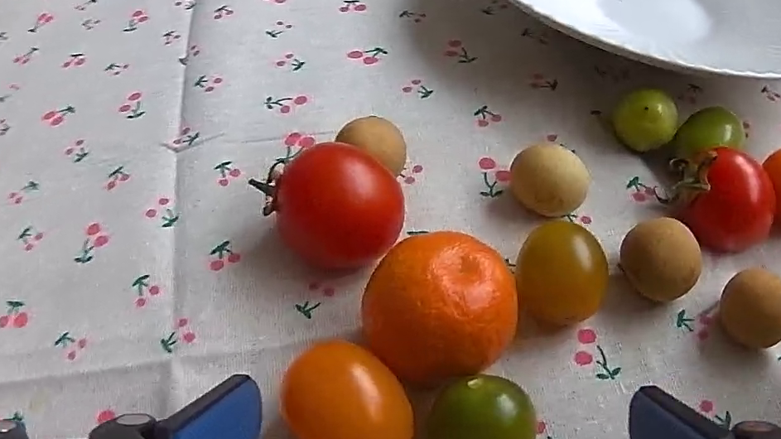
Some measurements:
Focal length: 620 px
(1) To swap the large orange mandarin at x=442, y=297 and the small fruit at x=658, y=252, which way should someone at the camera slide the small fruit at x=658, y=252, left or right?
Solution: Left
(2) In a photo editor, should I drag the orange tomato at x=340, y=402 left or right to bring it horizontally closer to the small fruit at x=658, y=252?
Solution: Right
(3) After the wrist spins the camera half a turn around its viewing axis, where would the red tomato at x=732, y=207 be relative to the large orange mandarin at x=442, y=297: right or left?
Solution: Left
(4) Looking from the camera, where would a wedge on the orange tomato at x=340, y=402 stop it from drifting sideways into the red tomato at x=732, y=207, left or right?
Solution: Right
